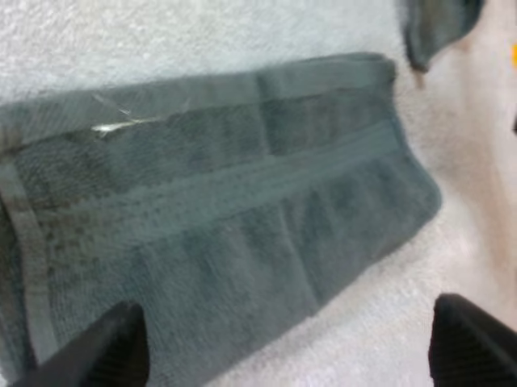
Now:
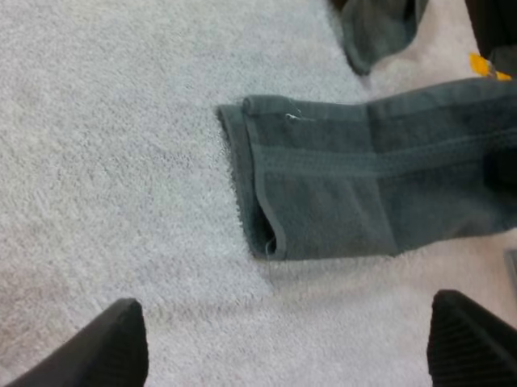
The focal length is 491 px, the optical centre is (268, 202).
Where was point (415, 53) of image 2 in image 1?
[468, 43]
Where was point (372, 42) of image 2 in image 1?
[434, 30]
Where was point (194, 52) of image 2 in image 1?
[246, 38]
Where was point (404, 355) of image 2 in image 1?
out of view
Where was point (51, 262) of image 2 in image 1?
hidden
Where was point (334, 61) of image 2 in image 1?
[392, 52]
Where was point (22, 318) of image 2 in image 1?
out of view
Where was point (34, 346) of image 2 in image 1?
out of view
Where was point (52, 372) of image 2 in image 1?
on the gripper
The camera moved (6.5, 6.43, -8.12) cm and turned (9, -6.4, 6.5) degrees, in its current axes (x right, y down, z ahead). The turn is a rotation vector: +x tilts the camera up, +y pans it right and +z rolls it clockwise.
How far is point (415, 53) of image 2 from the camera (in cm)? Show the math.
Same point in image 1: (468, 43)
Lens distortion: small
Without the rotation = (468, 43) rotated by (-9, 6.4, -6.5) degrees = (510, 94)
Disparity in x = 510 - 415 = 95 px
Pixels from centre = 510 - 268 = 242 px
Depth = (focal length * move right - pixels from centre * move ahead) / disparity = (491 * 6.5 - 242 * (-8.12)) / 95 = (3191.5 - (-1965.04)) / 95 = 5156.54 / 95 = 54.3 cm
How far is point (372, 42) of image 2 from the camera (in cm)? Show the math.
Same point in image 1: (434, 30)
Lens distortion: small
Without the rotation = (434, 30) rotated by (-9, 6.4, -6.5) degrees = (472, 87)
Disparity in x = 472 - 372 = 100 px
Pixels from centre = 472 - 268 = 204 px
Depth = (focal length * move right - pixels from centre * move ahead) / disparity = (491 * 6.5 - 204 * (-8.12)) / 100 = (3191.5 - (-1656.48)) / 100 = 4847.98 / 100 = 48.5 cm
